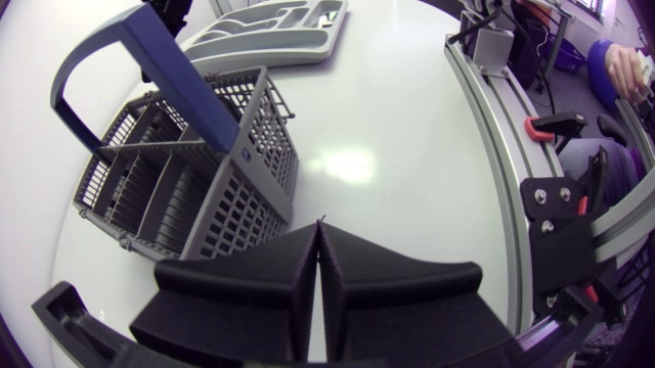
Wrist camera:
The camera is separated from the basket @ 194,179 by 16.2 cm.
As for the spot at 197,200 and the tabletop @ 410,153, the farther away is the tabletop @ 410,153.
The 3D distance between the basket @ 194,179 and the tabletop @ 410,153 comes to 20.8 cm.
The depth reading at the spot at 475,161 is 21.1 cm.
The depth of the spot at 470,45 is 23.8 cm.
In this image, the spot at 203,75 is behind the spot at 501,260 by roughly 21.8 cm.
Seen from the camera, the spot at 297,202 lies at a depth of 22.8 cm.
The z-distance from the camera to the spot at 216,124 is 11.0 cm.
